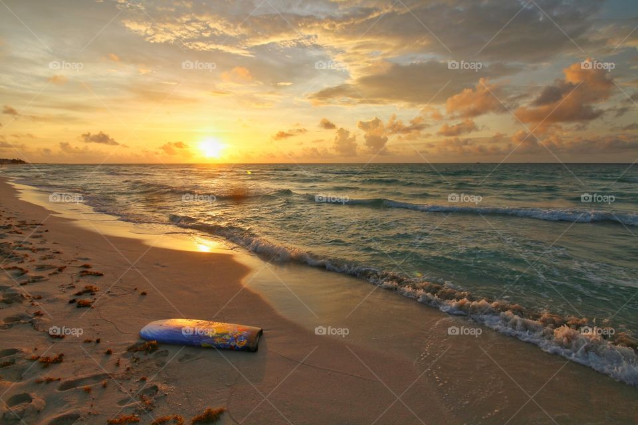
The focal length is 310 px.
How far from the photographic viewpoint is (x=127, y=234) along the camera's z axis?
42.5 feet

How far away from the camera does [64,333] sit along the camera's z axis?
498 centimetres

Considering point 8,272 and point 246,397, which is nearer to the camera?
point 246,397

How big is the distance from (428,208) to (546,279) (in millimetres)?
13387

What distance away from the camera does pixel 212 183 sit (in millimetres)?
43438

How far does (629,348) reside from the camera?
5.32 meters

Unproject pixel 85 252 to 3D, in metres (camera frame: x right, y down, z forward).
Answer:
(-7.15, 1.23, 9.51)

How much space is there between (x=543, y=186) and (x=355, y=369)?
1507 inches

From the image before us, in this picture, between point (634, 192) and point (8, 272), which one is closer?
point (8, 272)

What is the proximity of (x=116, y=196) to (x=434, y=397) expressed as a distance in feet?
98.8

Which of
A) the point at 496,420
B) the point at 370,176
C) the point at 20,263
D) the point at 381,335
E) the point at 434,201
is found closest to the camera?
the point at 496,420

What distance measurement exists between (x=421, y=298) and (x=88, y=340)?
6.58 m

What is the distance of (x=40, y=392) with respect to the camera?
373 centimetres

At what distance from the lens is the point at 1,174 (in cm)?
4806

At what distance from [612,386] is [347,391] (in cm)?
394

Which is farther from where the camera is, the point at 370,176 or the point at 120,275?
the point at 370,176

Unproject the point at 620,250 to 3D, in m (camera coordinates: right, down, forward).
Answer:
(11.13, 1.41, 11.47)

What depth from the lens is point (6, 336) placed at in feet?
15.3

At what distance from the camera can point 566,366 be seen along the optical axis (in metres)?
5.08

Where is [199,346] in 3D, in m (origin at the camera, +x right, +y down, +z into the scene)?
(-1.94, 2.17, 5.04)

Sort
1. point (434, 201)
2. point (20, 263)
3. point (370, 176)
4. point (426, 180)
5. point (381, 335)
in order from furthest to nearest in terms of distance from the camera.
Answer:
point (370, 176)
point (426, 180)
point (434, 201)
point (20, 263)
point (381, 335)

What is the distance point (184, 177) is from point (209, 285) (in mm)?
55022

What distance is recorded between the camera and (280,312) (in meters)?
6.67
